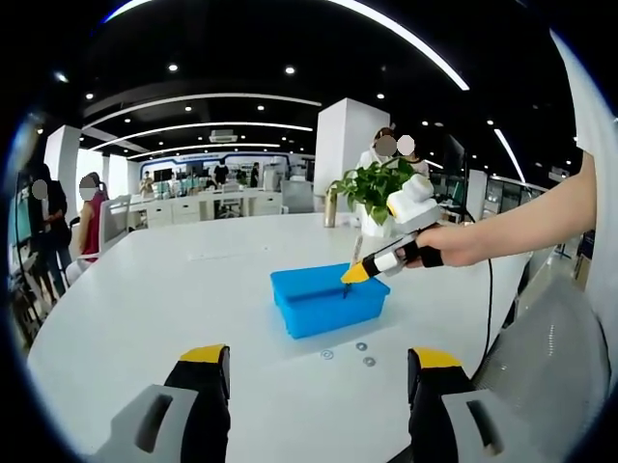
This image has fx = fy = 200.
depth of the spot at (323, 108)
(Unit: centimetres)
approx. 333.9 cm
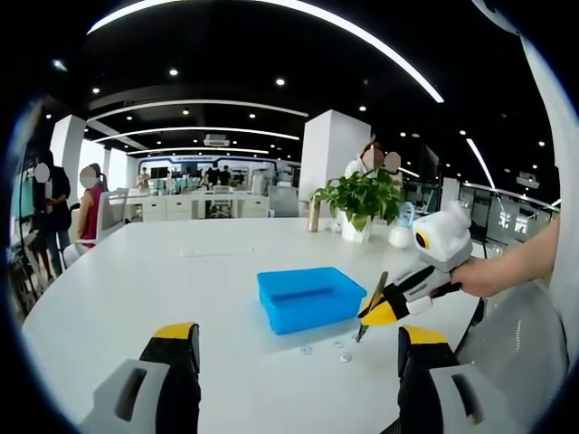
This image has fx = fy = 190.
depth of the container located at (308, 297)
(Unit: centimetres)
approx. 38.0 cm
